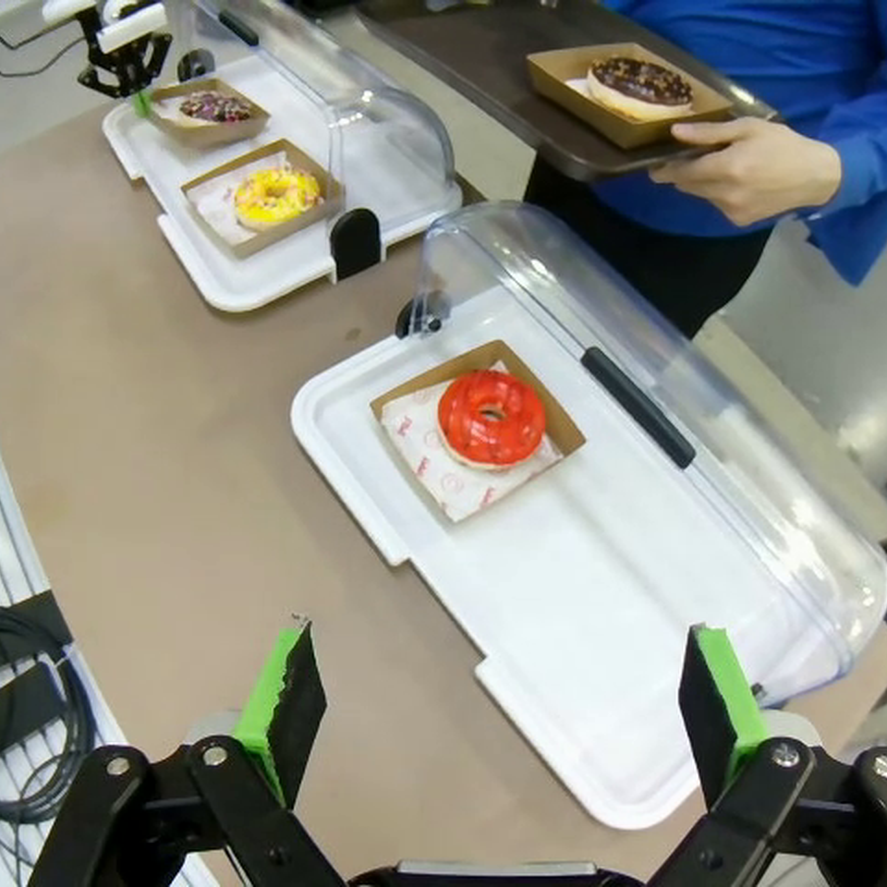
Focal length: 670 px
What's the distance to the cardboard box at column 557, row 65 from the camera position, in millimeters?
About 460 mm
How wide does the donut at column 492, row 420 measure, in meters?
About 0.090 m
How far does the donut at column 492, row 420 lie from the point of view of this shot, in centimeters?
About 56.4 cm
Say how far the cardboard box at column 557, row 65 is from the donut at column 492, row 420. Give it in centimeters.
About 29.9 cm
